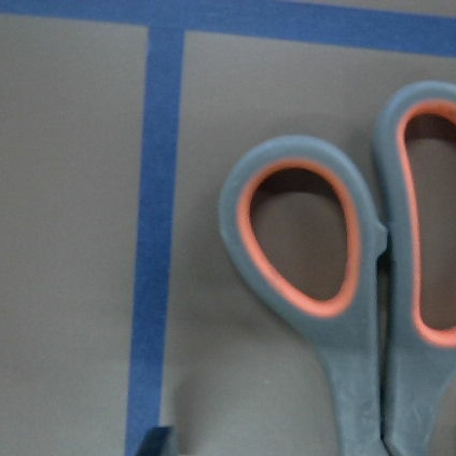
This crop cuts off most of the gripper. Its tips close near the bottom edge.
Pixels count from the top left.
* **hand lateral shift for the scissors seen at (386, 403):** right by 1.9 cm
